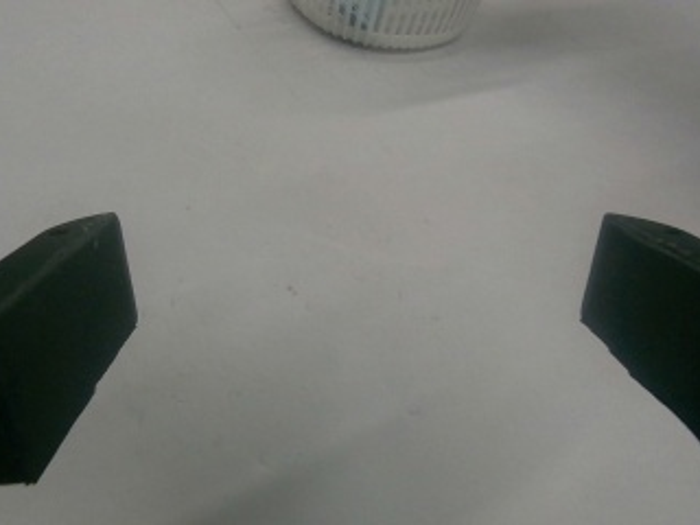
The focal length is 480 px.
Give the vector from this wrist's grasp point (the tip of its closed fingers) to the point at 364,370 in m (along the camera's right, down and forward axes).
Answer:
(0.004, 0.042, 0.058)

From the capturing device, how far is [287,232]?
0.635 feet

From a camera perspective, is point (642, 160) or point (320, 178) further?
point (642, 160)

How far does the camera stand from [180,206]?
0.189 meters

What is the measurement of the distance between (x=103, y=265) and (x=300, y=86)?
0.652 feet

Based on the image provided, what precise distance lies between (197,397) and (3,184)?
115 mm

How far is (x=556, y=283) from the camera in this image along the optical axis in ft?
0.691

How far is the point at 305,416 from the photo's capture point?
0.151 metres

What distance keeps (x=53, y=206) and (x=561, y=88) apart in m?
0.301

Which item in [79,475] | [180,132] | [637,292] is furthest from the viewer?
[180,132]

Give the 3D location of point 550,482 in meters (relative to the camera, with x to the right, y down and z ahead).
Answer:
(0.066, 0.073, 0.158)

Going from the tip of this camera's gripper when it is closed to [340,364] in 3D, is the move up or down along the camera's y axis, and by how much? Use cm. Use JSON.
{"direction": "down", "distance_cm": 4.0}

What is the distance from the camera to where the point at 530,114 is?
0.287 meters

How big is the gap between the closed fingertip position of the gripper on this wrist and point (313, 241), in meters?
0.087

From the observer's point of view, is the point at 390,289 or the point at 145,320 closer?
the point at 145,320

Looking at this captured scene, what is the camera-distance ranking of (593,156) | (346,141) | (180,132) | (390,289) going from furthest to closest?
(593,156) > (346,141) > (180,132) > (390,289)

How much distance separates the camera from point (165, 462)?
134 mm

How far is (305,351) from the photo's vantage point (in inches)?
6.49

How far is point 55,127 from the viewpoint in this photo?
19.8 centimetres

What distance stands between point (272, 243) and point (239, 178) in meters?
0.038

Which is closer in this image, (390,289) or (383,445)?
(383,445)

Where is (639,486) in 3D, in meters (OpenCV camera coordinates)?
(0.099, 0.077, 0.164)

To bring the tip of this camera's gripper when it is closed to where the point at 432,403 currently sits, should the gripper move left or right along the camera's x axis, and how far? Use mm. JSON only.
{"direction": "right", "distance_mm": 27}

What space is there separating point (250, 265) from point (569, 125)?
218mm

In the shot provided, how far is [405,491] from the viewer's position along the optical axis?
14.5 centimetres

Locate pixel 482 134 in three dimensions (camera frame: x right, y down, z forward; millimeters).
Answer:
(73, -71, 264)

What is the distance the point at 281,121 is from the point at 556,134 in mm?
162
